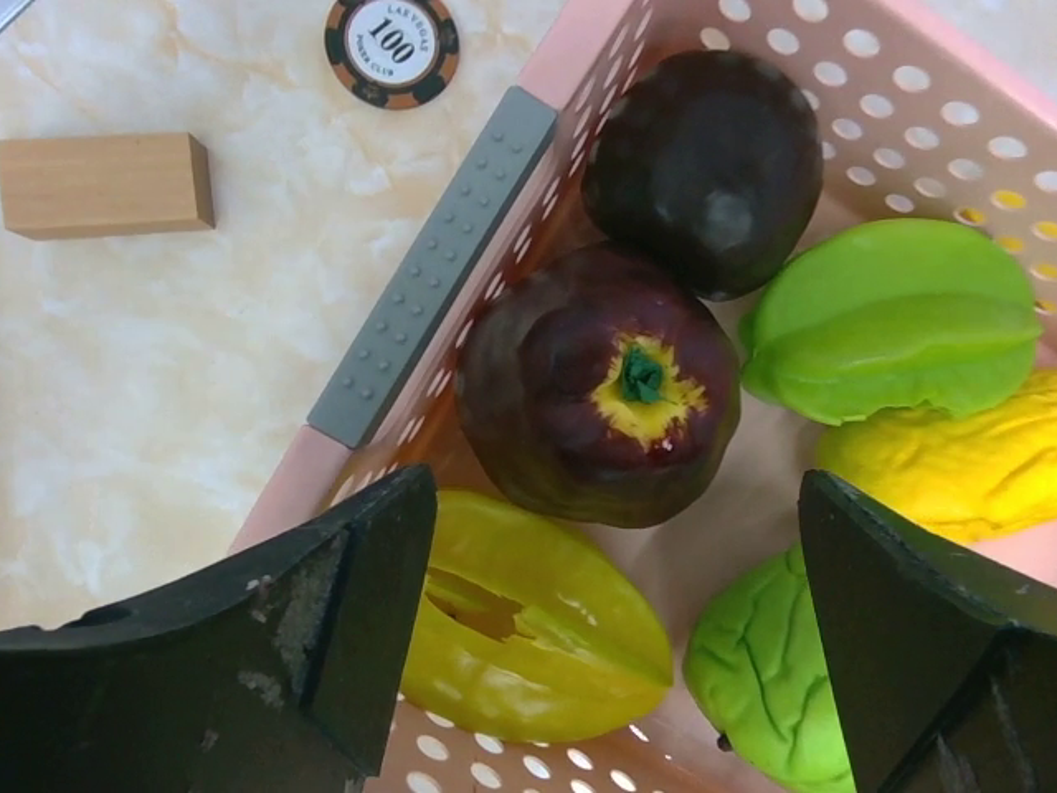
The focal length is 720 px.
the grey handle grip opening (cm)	1.2
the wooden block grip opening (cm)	2.7
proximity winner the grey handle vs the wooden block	grey handle
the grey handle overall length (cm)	7.9
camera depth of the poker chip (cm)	21.7
